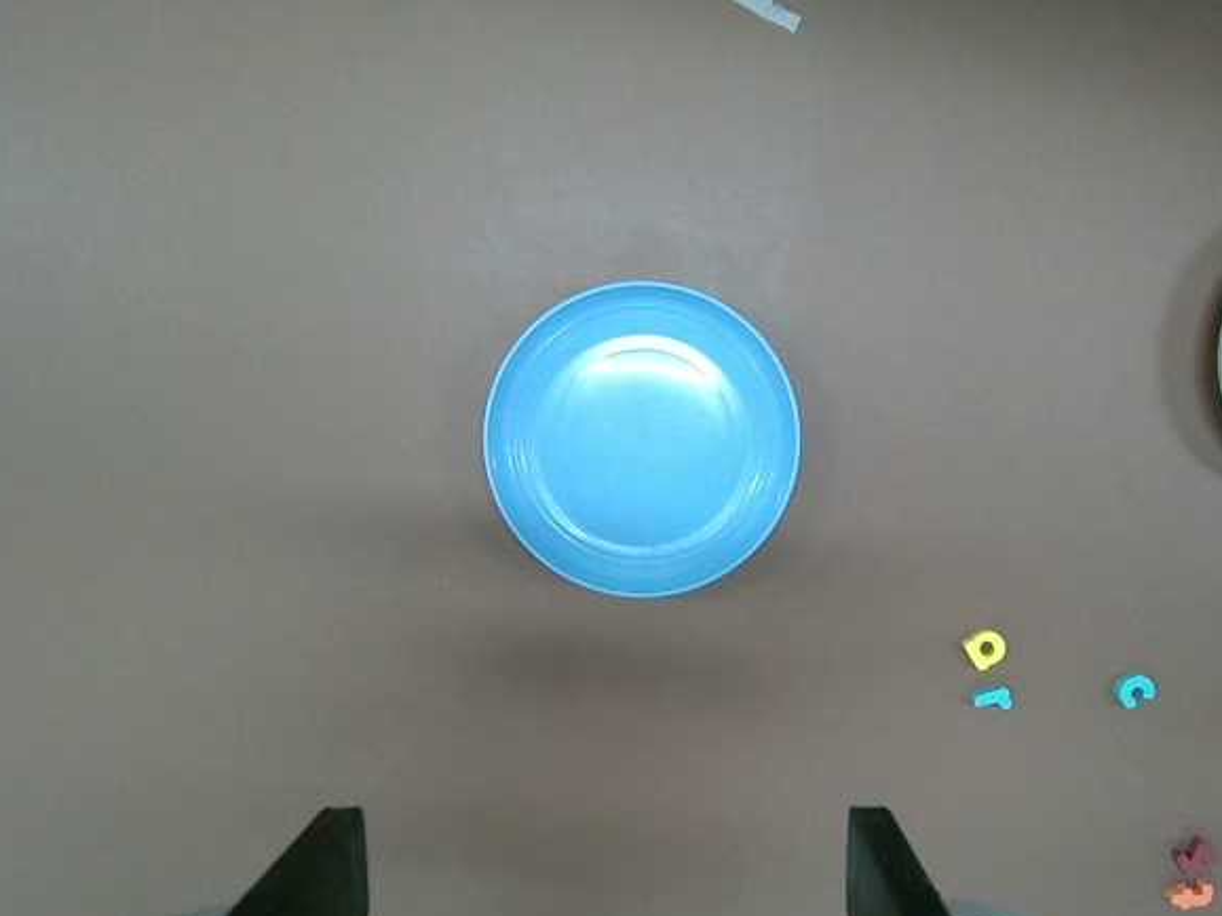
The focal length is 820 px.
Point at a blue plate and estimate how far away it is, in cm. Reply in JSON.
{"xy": [642, 416], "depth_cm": 52.7}
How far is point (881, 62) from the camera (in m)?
0.499
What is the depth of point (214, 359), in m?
0.519
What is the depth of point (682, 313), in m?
0.511
